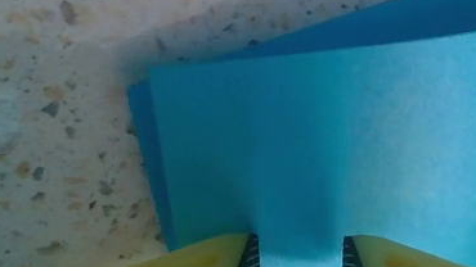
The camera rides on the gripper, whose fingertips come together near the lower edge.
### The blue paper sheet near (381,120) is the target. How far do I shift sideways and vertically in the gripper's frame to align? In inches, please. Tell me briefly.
You'd move 0.6 in right and 0.9 in up.

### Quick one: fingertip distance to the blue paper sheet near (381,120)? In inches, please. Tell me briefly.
About 1.2 in straight-line.

